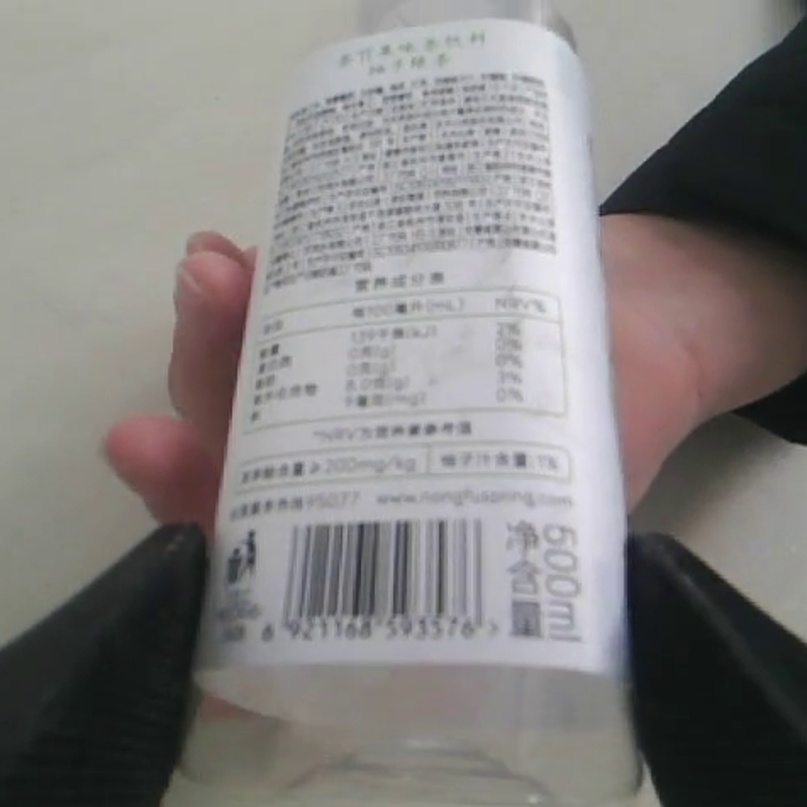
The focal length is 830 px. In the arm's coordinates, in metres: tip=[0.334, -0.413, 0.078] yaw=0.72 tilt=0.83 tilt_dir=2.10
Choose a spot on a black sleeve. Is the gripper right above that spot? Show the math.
Black sleeve: at (790, 204)
Going straight down, the gripper lands at: (425, 591)
Gap right in the image: about 0.088 m
Gap up in the image: about 0.093 m
Image right, in the arm's axes = (cos(yaw), sin(yaw)) = (cos(0.72), sin(0.72)) = (0.752, 0.659)
Image up, in the arm's axes = (-sin(yaw), cos(yaw)) = (-0.659, 0.752)
Move = gap right * image right + gap up * image up = 0.088 * (0.752, 0.659) + 0.093 * (-0.659, 0.752) = (0.005, 0.128) m
Target = tip + move = (0.334, -0.413) + (0.005, 0.128) = (0.339, -0.285) m
Length of the move = sqrt(0.005^2 + 0.128^2) = 0.128 m
Lined up (within 0.02 m)? 0.128 >= 0.02, so no
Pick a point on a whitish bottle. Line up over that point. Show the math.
Whitish bottle: at (434, 339)
Going straight down, the gripper lands at: (425, 591)
Gap right in the image: about -0.004 m
Gap up in the image: about 0.027 m
Image right, in the arm's axes = (cos(yaw), sin(yaw)) = (cos(0.72), sin(0.72)) = (0.752, 0.659)
Image up, in the arm's axes = (-sin(yaw), cos(yaw)) = (-0.659, 0.752)
Move = gap right * image right + gap up * image up = -0.004 * (0.752, 0.659) + 0.027 * (-0.659, 0.752) = (-0.021, 0.018) m
Target = tip + move = (0.334, -0.413) + (-0.021, 0.018) = (0.313, -0.395) m
Length of the move = sqrt((-0.021)^2 + 0.018^2) = 0.028 m
Lined up before moving (within 0.02 m)? 0.028 >= 0.02, so no
